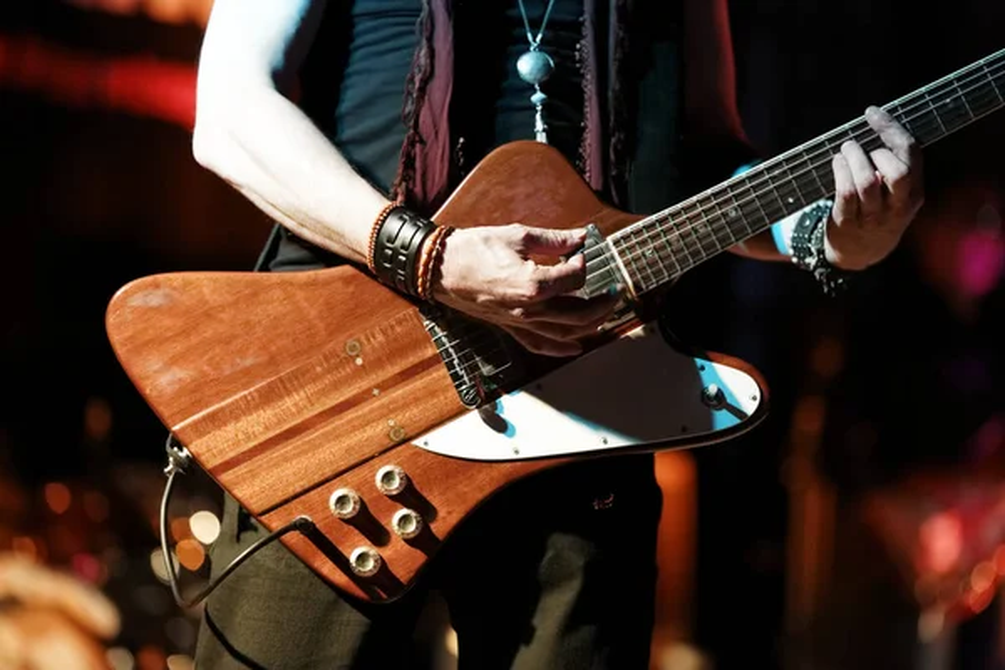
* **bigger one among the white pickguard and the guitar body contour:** the guitar body contour
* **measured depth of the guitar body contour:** 1.3 metres
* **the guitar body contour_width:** 0.3 metres
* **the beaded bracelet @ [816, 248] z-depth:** 1.5 metres
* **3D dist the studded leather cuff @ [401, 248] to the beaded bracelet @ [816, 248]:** 0.4 metres
